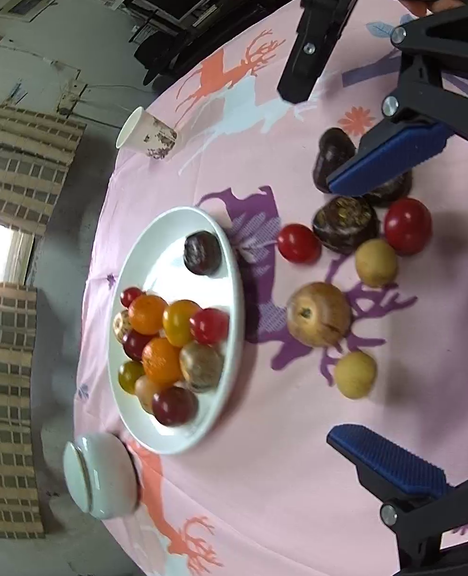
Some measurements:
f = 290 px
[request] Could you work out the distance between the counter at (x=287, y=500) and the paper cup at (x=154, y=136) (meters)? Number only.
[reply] 0.458
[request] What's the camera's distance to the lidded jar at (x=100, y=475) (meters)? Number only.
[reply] 0.292
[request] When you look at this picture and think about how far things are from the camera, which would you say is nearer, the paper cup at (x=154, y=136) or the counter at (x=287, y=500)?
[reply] counter
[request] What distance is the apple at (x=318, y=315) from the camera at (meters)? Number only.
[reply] 0.162
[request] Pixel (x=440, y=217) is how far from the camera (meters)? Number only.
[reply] 0.142
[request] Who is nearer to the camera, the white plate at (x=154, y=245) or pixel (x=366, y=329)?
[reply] pixel (x=366, y=329)
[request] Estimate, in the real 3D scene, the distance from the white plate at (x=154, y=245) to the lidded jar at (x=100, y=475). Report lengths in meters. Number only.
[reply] 0.310
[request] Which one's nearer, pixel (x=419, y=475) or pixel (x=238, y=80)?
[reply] pixel (x=419, y=475)
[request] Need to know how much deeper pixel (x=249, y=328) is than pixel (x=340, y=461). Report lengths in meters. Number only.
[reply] 0.079
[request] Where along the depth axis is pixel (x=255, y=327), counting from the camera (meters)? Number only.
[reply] 0.228
